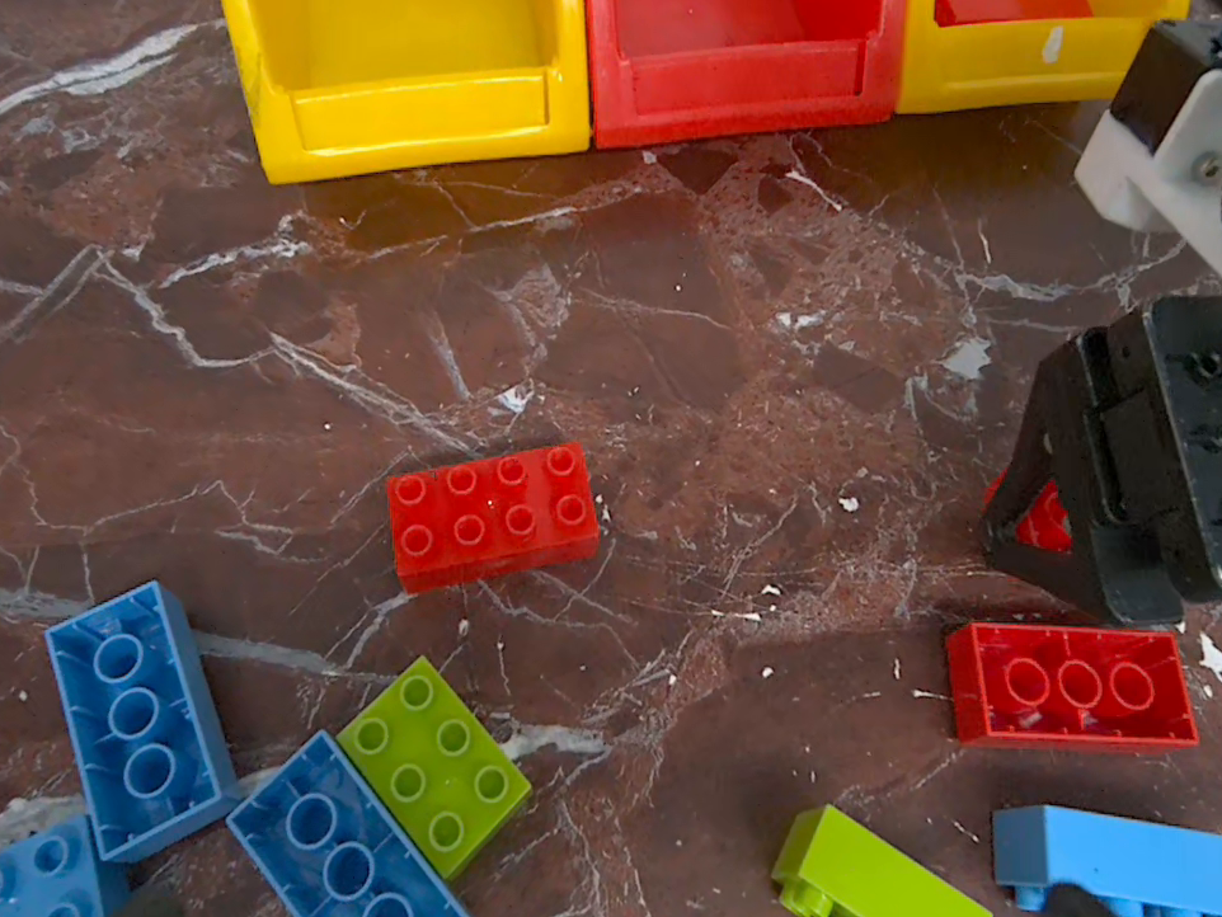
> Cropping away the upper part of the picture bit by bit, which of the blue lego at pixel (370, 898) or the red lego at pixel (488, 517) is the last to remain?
the blue lego
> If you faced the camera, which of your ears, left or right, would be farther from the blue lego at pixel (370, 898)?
left
